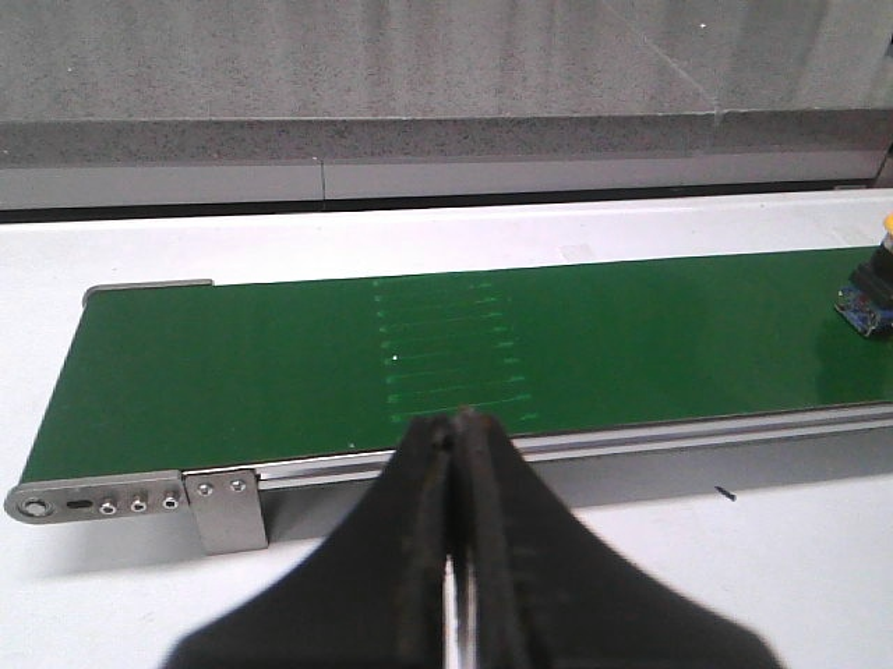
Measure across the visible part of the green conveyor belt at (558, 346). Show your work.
Actual size ≈ 48.2 cm
Edge pixels: (55, 387), (845, 323)
Size in pixels = √((845 − 55)² + (387 − 323)²) = 793 px
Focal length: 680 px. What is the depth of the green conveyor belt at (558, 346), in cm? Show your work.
Depth = focal length × actual size / size in pixels = 680 × 48.2 / 793 = 41.3 cm
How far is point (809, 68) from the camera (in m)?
0.74
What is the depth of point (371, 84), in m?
0.66
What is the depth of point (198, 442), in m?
0.35
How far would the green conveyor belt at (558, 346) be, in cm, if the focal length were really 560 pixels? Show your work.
Depth = focal length × actual size / size in pixels = 560 × 48.2 / 793 = 34.0 cm
